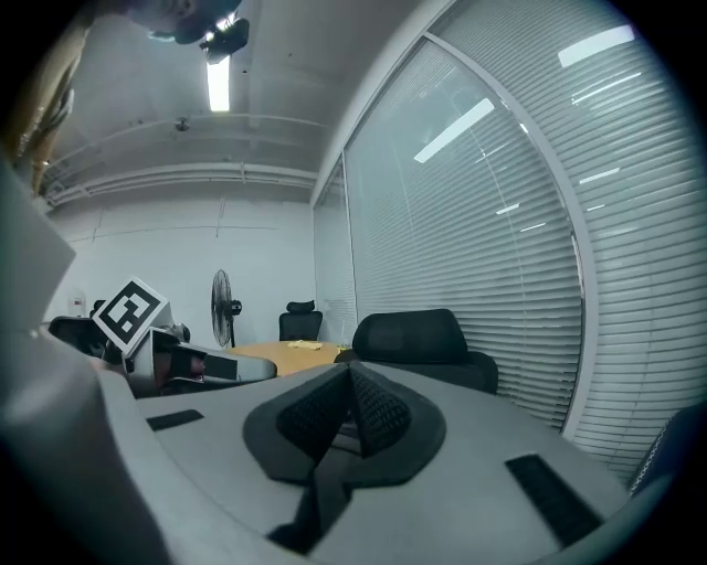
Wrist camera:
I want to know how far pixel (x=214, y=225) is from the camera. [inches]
The camera is 73.8 in from pixel (x=214, y=225).
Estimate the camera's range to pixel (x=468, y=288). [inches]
18.5 in.
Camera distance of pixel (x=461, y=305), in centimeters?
Looks like 49.4 cm.
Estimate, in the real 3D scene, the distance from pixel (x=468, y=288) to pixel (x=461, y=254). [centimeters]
Approximately 11.5 cm.
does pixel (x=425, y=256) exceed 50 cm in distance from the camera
Yes
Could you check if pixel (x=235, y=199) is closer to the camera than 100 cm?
No
